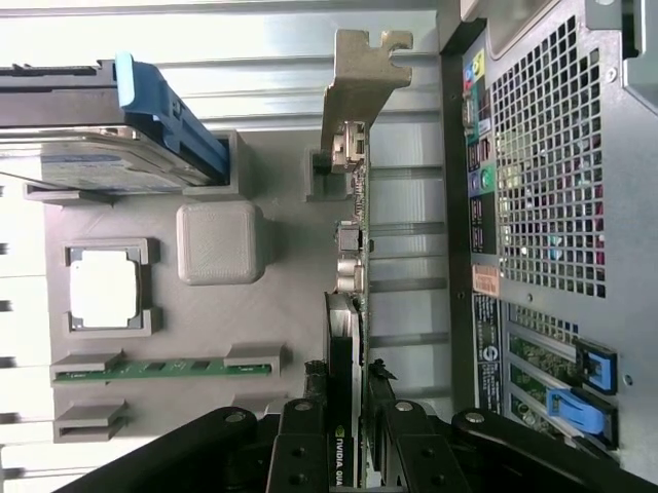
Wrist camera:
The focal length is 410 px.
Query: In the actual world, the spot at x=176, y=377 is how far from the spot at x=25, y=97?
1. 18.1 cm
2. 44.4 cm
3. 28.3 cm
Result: 1
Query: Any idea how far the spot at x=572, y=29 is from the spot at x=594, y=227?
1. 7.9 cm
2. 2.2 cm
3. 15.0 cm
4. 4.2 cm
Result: 1
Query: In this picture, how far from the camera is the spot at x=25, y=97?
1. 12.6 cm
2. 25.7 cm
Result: 1
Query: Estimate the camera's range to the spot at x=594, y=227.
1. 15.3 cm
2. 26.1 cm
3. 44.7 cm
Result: 1
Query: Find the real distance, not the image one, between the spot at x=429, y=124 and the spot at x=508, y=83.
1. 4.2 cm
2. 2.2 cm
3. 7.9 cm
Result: 3
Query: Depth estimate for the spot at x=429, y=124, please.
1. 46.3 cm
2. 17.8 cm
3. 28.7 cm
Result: 3
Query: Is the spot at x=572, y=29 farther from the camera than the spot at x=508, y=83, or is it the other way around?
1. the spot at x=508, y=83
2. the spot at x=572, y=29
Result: 1
